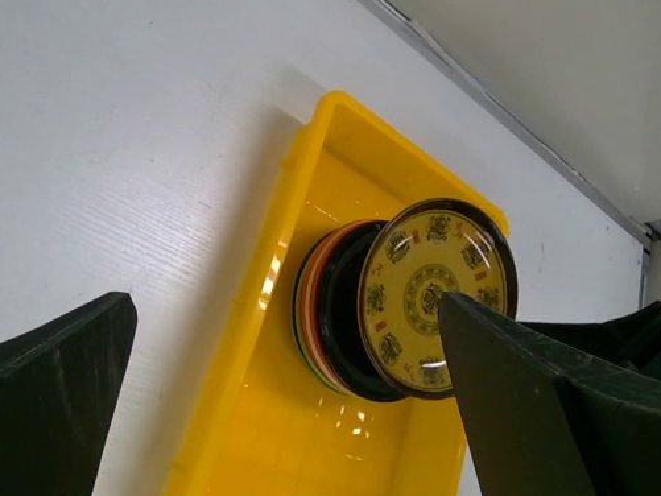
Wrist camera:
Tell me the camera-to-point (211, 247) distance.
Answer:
roughly 0.401 m
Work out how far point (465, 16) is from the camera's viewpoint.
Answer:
roughly 0.558 m
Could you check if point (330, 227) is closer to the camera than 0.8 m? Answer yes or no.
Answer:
yes
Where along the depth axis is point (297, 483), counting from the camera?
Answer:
roughly 0.424 m
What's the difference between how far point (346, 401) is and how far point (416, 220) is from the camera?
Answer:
roughly 0.074 m
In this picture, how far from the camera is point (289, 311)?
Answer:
roughly 0.436 m
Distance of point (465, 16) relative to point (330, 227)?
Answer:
roughly 0.286 m
